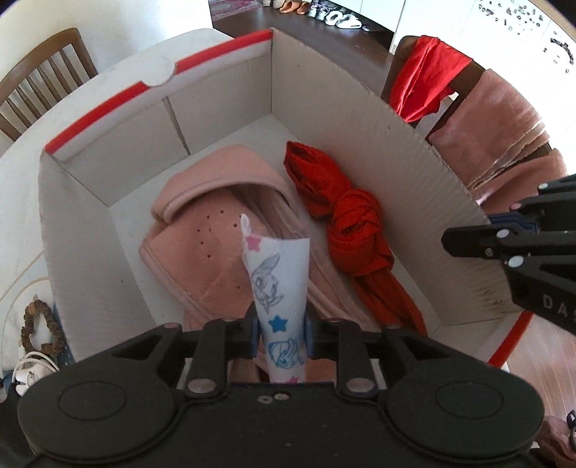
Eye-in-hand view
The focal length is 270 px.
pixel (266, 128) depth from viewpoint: 26 centimeters
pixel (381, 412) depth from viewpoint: 5 centimeters
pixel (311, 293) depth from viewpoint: 18 centimeters
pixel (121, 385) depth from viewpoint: 5 centimeters
